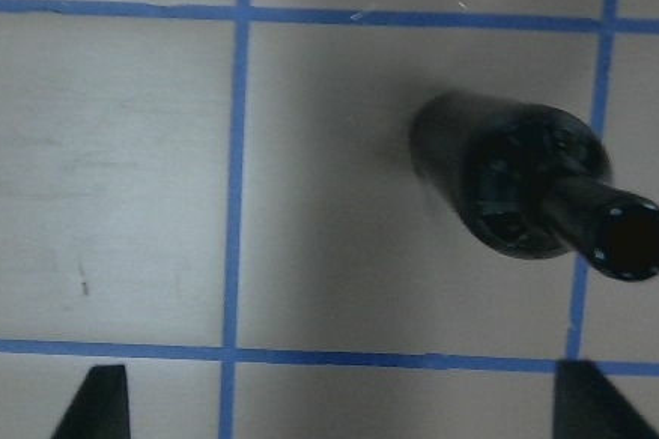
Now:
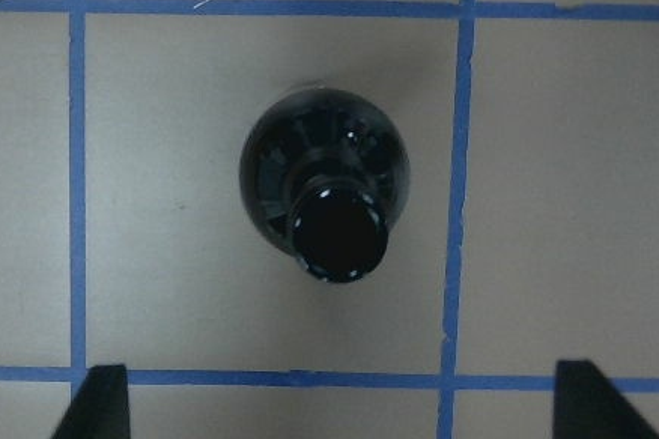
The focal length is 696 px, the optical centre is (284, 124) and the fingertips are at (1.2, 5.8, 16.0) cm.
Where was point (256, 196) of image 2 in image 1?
[473, 196]
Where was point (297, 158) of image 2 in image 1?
[521, 167]
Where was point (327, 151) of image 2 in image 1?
[552, 161]
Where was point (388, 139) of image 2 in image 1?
[595, 145]
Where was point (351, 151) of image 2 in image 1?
[571, 159]
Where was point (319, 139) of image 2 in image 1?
[536, 149]
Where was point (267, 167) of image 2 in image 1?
[487, 174]
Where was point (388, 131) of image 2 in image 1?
[592, 138]
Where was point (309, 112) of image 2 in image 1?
[518, 125]
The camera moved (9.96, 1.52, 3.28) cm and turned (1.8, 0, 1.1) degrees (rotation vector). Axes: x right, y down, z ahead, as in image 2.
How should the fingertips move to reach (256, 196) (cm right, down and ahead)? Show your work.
In image 1: (473, 196)
Lens distortion: small
With the camera's turn undone = (473, 196) rotated by (-1.8, 0, -1.1) degrees = (475, 215)
Shift in x = 475 − 256 = 219 px
Pixels from centre = 475 − 284 = 191 px
Depth = (focal length × move right − pixels from centre × move ahead) / shift = (696 × 9.96 − 191 × 3.28) / 219 = (6932.16 − 626.48) / 219 = 6305.68 / 219 = 28.8 cm
Right of the camera = (x − centre x) × depth / focal length = (256 − 284) × 28.8 / 696 = -1.2 cm
Down from the camera = (y − centre y) × depth / focal length = (196 − 124) × 28.8 / 696 = 3.0 cm
From the fingertips = (right, down, depth) − fingertips = (-1.2, 3.0, 28.8) − (1.2, 5.8, 16.0) = (-2.4, -2.8, 12.8) cm
Would the fingertips close on that exact spot? no
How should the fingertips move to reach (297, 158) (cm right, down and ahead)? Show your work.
In image 1: (521, 167)
Lens distortion: small
With the camera's turn undone = (521, 167) rotated by (-1.8, 0, -1.1) degrees = (523, 184)
Shift in x = 523 − 297 = 226 px
Pixels from centre = 523 − 284 = 239 px
Depth = (focal length × move right − pixels from centre × move ahead) / shift = (696 × 9.96 − 239 × 3.28) / 226 = (6932.16 − 783.92) / 226 = 6148.24 / 226 = 27.2 cm
Right of the camera = (x − centre x) × depth / focal length = (297 − 284) × 27.2 / 696 = 0.5 cm
Down from the camera = (y − centre y) × depth / focal length = (158 − 124) × 27.2 / 696 = 1.3 cm
From the fingertips = (right, down, depth) − fingertips = (0.5, 1.3, 27.2) − (1.2, 5.8, 16.0) = (-0.7, -4.5, 11.2) cm
Would the fingertips close on that exact spot? no
